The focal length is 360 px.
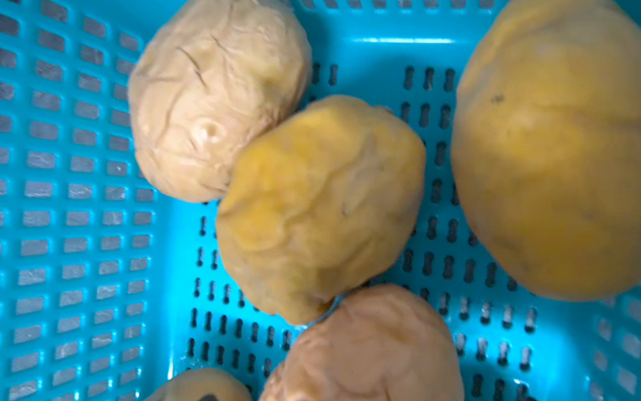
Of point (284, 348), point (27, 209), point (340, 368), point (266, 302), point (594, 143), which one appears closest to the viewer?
point (594, 143)

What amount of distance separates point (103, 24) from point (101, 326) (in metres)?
0.124

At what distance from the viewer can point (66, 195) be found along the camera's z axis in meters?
0.165

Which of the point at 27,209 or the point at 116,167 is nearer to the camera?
the point at 27,209

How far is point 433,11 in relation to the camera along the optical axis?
0.468 ft

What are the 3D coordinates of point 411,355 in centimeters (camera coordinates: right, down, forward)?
(2.9, 4.5, 10.8)

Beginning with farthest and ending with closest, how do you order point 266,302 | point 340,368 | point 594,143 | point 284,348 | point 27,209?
point 284,348, point 27,209, point 266,302, point 340,368, point 594,143

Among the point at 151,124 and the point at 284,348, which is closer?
the point at 151,124

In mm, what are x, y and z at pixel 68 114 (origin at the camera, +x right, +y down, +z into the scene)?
(-100, -32, 163)

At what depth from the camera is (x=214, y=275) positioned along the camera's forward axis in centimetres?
19.2

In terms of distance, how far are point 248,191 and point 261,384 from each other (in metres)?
0.103

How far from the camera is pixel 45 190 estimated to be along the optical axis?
0.178 m

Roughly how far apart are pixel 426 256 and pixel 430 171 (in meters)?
0.035

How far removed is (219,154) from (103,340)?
0.112 meters

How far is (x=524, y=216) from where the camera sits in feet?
0.297

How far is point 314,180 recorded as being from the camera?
11.7cm

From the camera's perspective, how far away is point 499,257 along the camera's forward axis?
0.340 feet

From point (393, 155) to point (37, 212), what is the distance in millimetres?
141

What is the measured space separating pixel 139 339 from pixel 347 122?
151 mm

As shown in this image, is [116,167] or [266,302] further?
[116,167]

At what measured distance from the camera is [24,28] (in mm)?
151

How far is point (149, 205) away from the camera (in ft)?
0.631

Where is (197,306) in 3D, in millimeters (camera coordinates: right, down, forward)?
(-61, 51, 196)
